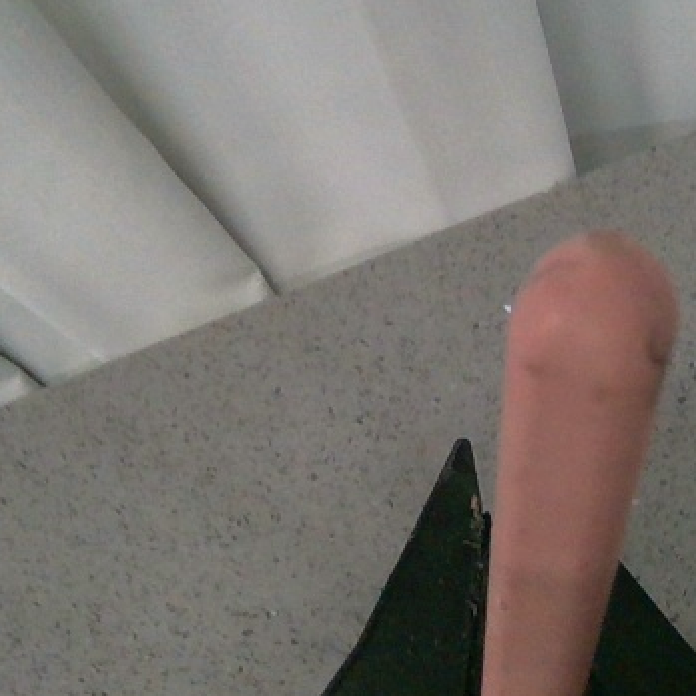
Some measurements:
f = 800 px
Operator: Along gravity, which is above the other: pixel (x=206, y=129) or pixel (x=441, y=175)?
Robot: pixel (x=206, y=129)
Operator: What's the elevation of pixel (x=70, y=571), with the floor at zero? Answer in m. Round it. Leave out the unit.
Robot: 0.00
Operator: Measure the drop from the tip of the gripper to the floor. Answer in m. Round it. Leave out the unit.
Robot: 0.22
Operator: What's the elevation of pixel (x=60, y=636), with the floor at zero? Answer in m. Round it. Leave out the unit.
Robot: 0.00
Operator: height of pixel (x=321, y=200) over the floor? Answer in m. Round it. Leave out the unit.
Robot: 0.04
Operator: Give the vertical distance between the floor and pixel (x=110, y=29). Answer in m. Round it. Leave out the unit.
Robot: 0.16
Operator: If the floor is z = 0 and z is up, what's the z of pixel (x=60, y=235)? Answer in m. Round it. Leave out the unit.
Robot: 0.10
